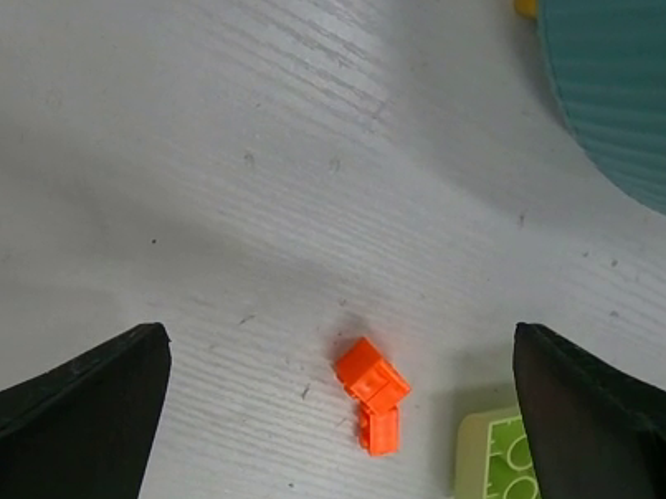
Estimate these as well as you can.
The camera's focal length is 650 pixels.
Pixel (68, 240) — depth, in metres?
~0.169 metres
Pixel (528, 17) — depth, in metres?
~0.189 metres
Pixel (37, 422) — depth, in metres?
~0.093 metres
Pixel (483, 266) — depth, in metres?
~0.208 metres
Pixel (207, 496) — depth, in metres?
~0.200 metres
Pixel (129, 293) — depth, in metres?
~0.177 metres
